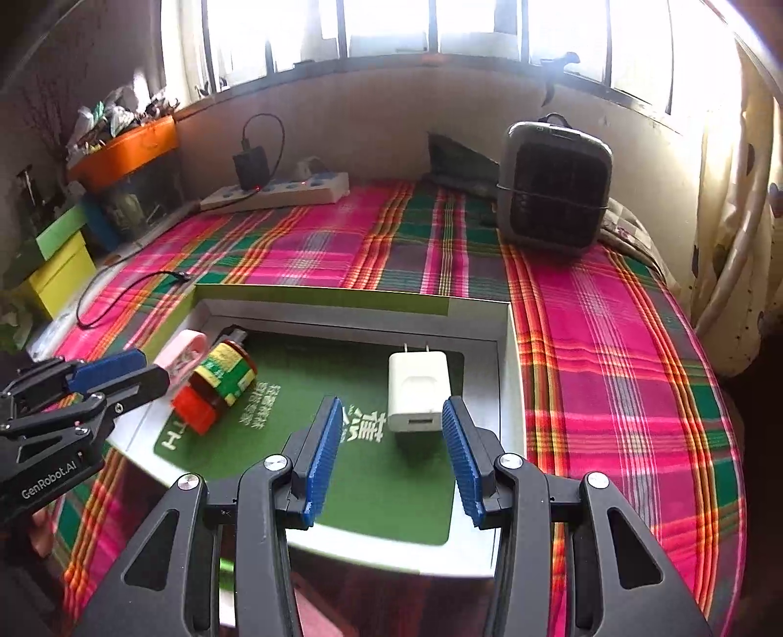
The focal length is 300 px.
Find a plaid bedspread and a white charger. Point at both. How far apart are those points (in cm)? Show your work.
Plaid bedspread: pixel (612, 368), depth ≈ 17.5 cm
White charger: pixel (419, 392), depth ≈ 14.9 cm
Difference in the image plane ≈ 14.8 cm
Depth difference = 17.5 - 14.9 = 2.6 cm
Total distance = sqrt(difference in the image plane^2 + depth difference^2) = sqrt(14.8^2 + 2.6^2) = 15.0 cm
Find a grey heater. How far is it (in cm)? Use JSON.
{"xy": [556, 186], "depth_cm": 23.1}
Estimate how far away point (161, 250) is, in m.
0.354
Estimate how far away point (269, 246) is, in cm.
30.9
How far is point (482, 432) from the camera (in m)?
0.094
